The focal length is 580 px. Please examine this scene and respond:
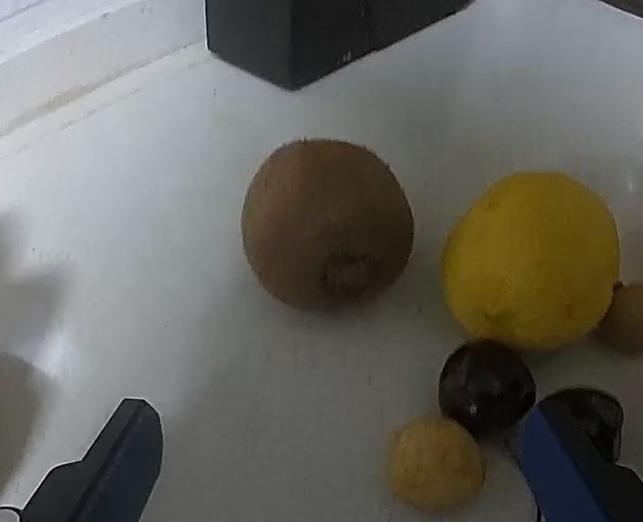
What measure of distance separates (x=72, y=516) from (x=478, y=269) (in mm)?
123

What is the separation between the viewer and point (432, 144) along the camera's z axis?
0.863 ft

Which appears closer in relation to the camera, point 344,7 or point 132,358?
point 132,358

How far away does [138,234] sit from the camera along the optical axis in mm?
239

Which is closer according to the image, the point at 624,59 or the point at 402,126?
the point at 402,126

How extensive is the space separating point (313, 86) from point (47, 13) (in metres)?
0.17

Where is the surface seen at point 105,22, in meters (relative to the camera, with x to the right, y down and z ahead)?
(-0.130, -0.142, 0.311)

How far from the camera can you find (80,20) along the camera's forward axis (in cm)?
30.4

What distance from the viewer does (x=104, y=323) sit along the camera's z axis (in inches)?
8.21

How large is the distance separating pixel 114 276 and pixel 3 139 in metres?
0.16

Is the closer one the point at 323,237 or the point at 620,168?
the point at 323,237

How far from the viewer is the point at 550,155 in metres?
0.25

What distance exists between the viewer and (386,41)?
32.3cm

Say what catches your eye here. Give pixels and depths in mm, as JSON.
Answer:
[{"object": "small yellow fruit", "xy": [432, 462], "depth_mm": 141}]

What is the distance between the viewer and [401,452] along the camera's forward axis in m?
0.14

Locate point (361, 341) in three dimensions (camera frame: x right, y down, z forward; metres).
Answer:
(0.013, 0.027, 0.195)

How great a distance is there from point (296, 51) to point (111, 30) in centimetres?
12.3

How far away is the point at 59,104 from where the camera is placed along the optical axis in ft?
1.05
